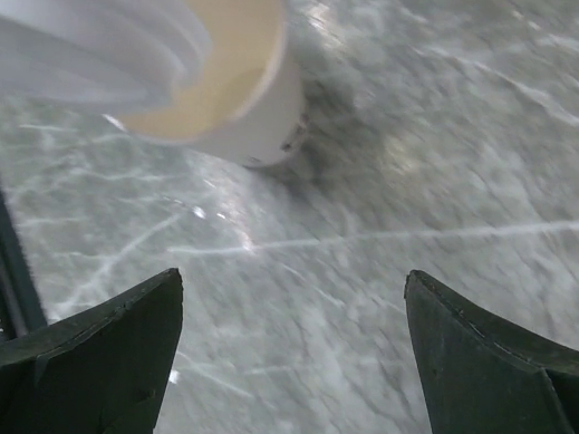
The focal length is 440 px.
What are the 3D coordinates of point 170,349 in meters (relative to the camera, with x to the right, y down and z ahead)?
(-0.037, 0.042, 0.138)

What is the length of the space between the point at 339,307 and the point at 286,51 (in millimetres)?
150

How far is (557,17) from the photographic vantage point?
24.6 cm

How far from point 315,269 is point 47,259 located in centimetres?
19.2

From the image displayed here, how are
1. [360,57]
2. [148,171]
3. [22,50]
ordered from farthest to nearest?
[148,171], [360,57], [22,50]

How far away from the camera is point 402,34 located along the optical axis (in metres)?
0.267

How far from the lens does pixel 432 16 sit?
0.865ft

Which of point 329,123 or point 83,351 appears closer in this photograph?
point 83,351

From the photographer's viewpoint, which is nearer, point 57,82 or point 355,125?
point 57,82

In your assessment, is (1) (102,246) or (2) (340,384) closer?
(2) (340,384)

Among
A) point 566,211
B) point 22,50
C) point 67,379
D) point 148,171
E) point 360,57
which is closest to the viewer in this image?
point 67,379

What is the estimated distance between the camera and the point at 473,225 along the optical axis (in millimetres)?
246

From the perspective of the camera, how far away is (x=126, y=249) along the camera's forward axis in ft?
0.983

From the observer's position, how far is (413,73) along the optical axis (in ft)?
0.864

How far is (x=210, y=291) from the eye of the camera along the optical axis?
0.282m

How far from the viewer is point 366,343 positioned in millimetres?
254

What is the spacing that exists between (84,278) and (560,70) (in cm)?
32.7

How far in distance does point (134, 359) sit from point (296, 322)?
16.4cm

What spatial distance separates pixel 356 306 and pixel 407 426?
7.4 centimetres

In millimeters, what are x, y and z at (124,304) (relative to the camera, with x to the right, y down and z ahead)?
(-42, 22, 112)

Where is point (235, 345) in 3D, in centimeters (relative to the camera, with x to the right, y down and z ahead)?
(-3.3, 8.0, 27.4)

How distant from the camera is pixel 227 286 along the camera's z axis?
279 mm

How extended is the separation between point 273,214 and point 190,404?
132 millimetres
